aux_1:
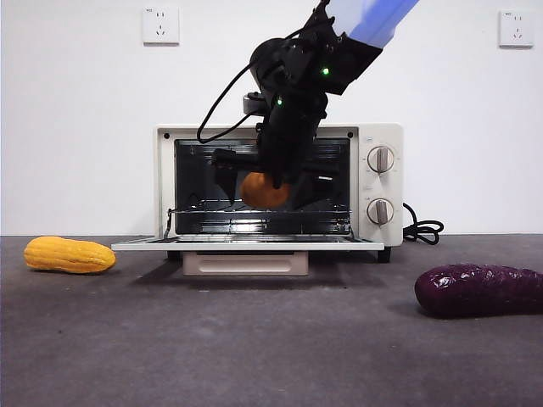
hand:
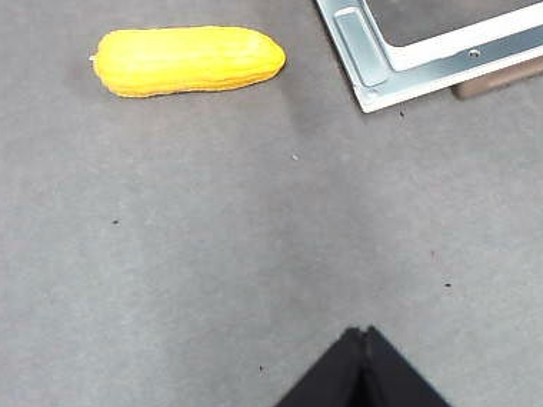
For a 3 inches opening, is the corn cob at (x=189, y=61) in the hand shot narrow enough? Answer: yes
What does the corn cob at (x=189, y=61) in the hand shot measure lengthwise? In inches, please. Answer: ~5.5 inches
